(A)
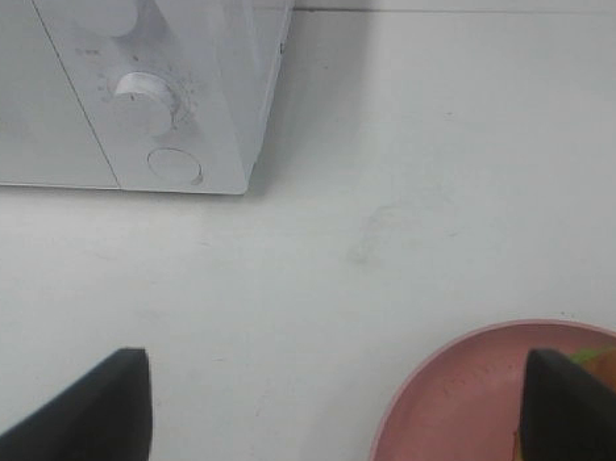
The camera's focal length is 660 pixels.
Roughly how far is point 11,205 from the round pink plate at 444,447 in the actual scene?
356 millimetres.
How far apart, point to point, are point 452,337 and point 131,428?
327 millimetres.
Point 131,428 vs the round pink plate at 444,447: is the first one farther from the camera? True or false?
False.
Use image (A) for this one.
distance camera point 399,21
605 millimetres.
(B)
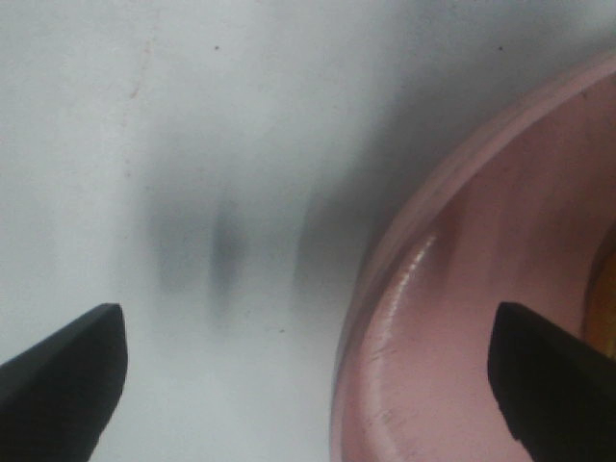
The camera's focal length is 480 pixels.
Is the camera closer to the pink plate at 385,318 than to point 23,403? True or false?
False.
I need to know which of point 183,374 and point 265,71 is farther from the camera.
Point 183,374.
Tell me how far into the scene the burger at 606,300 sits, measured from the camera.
145 millimetres.
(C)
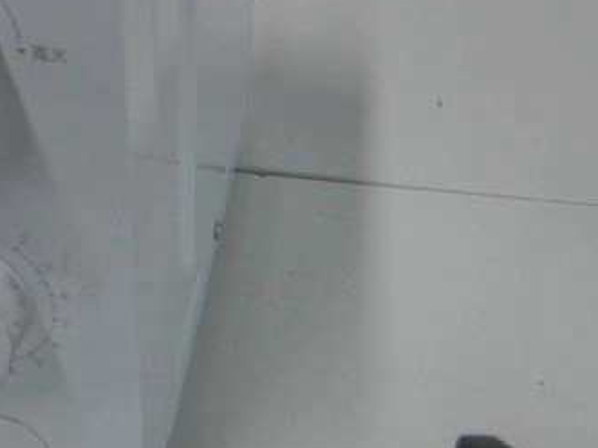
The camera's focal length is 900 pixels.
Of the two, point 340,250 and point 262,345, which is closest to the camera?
Point 262,345.
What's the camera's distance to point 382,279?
437 millimetres.
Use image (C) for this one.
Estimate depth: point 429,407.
371 millimetres.
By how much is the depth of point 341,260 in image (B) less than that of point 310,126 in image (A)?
388 millimetres.
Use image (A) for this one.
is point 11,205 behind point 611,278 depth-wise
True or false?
True.
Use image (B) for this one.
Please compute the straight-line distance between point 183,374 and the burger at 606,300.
132 millimetres.
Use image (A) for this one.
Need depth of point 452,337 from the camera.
410 millimetres.
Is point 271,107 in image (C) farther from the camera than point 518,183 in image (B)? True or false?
True.
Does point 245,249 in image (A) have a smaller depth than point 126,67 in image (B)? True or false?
False.
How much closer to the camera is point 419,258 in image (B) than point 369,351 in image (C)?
253 millimetres.
